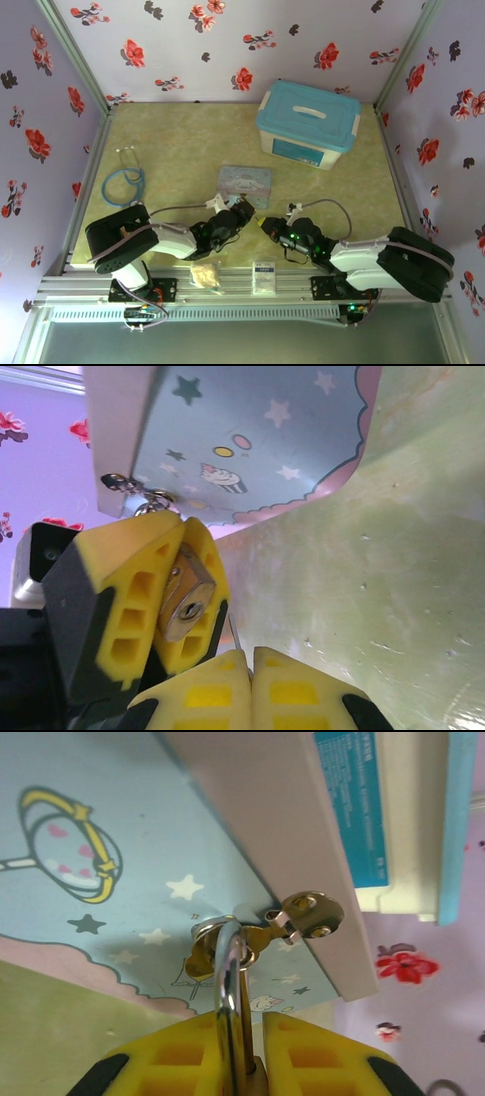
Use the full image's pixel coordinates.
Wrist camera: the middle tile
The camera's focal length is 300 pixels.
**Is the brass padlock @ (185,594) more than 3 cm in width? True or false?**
False

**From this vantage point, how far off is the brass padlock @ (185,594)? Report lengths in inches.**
4.1

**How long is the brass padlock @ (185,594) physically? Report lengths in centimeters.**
3.3

